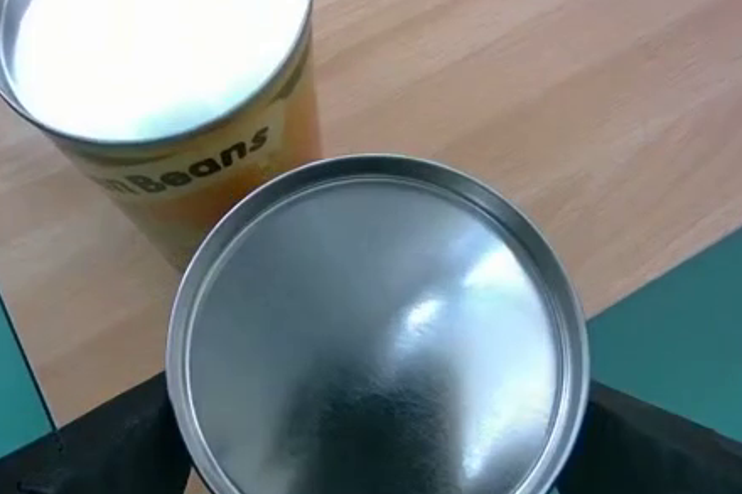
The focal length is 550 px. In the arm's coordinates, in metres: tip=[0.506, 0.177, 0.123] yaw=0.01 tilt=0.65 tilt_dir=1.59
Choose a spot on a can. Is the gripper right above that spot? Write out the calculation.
Can: pixel (376, 361)
Going straight down, the gripper lands at: (369, 386)
Offset right in the image: about -0.001 m
Offset up in the image: about 0.000 m
Image right, in the arm's axes = (cos(yaw), sin(yaw)) = (cos(0.01), sin(0.01)) = (1.000, 0.010)
Image up, in the arm's axes = (-sin(yaw), cos(yaw)) = (-0.010, 1.000)
Move = offset right * image right + offset up * image up = -0.001 * (1.000, 0.010) + 0.000 * (-0.010, 1.000) = (-0.001, 0.000) m
New position = tip + move = (0.506, 0.177) + (-0.001, 0.000) = (0.505, 0.177) m
Length of the move = sqrt((-0.001)^2 + 0.000^2) = 0.001 m
Lined up (within 0.02 m)? 0.001 < 0.02, so yes
